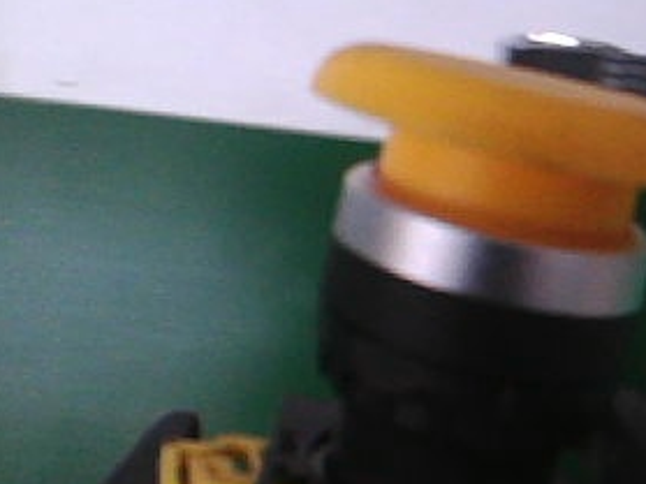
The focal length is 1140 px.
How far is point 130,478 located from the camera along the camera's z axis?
11.0 centimetres

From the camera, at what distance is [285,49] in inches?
10.78

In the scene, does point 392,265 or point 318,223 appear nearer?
point 392,265

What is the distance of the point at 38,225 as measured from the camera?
210mm

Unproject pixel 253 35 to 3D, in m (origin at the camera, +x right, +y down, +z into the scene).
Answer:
(-0.017, -0.050, 0.274)

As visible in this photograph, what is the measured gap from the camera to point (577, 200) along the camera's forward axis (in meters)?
0.097

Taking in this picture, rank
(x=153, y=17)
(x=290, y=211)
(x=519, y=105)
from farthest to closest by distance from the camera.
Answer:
(x=153, y=17), (x=290, y=211), (x=519, y=105)

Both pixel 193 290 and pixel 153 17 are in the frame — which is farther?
pixel 153 17

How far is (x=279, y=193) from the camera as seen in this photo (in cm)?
20.9

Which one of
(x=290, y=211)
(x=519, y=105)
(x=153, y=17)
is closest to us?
(x=519, y=105)

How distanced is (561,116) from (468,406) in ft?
0.084

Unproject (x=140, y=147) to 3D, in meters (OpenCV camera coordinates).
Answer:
(-0.033, -0.017, 0.209)

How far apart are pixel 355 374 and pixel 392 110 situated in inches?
0.92

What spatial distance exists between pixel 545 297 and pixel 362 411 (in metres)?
0.019

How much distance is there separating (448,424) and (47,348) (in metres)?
0.128

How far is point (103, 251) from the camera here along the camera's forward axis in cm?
21.0

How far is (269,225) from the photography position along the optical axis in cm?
20.9

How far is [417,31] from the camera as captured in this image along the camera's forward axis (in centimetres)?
27.4

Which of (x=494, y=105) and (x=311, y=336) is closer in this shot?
(x=494, y=105)

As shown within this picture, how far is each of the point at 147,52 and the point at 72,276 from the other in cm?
8.3

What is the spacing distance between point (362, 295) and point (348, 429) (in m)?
0.012

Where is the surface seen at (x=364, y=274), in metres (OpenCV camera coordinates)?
(0.004, 0.003, 0.100)

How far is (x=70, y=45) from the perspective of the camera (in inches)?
10.82
